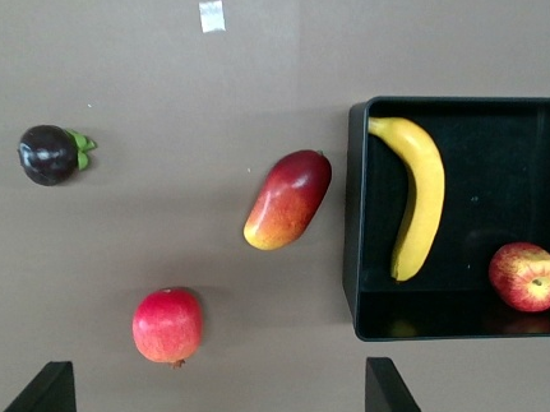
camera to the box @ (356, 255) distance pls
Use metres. approx. 0.487 metres
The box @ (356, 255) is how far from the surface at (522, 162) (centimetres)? approx. 24.4 centimetres
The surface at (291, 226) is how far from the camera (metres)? approx. 0.515 metres
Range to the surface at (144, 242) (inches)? approx. 22.0 inches
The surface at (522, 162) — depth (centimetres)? approx. 57.6 centimetres
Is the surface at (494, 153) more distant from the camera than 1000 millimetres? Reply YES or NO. NO
